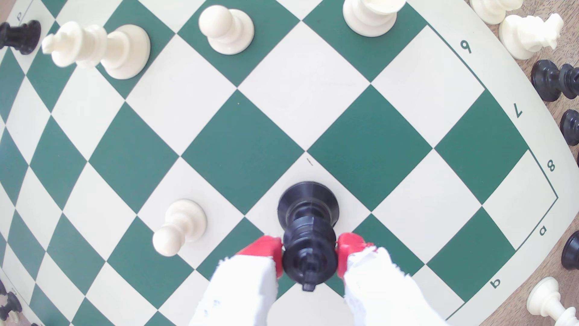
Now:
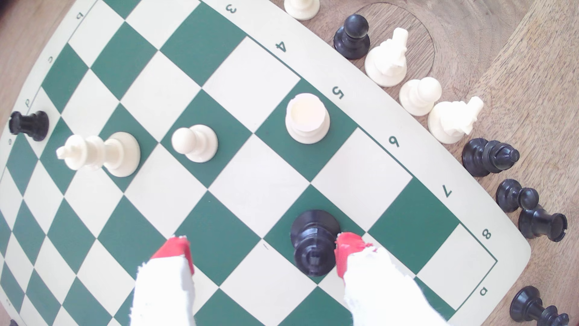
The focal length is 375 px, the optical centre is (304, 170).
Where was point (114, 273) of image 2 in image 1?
[109, 205]
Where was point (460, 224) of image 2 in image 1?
[528, 150]
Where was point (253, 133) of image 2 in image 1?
[301, 20]
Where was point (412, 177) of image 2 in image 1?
[485, 90]
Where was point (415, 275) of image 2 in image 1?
[481, 205]
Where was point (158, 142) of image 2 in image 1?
[175, 33]
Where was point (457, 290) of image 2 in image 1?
[519, 227]
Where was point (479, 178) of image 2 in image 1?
[546, 102]
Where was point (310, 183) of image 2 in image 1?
[371, 83]
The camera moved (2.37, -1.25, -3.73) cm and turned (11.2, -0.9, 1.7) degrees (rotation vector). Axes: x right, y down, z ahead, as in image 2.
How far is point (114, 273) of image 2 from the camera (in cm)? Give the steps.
In image 1: (109, 205)
Lens distortion: too large to triangulate
Depth by eye ≈ 18.2 cm
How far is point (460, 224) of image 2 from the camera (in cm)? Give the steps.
In image 1: (528, 150)
Lens distortion: too large to triangulate
Depth by eye ≈ 17.4 cm
